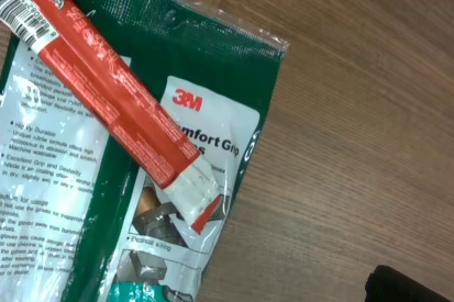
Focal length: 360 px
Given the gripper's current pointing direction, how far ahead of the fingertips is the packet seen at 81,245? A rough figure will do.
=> 7 cm
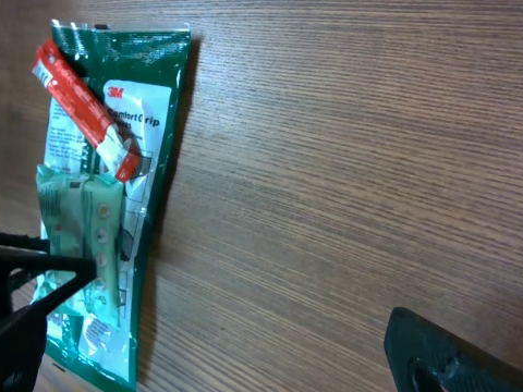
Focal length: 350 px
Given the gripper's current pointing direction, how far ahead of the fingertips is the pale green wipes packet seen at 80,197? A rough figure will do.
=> 17 cm
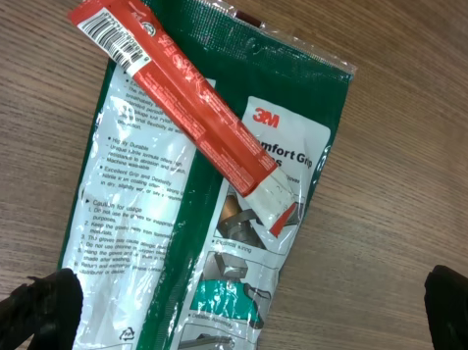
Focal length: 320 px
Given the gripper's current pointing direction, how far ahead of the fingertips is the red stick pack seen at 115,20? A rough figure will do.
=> 9 cm
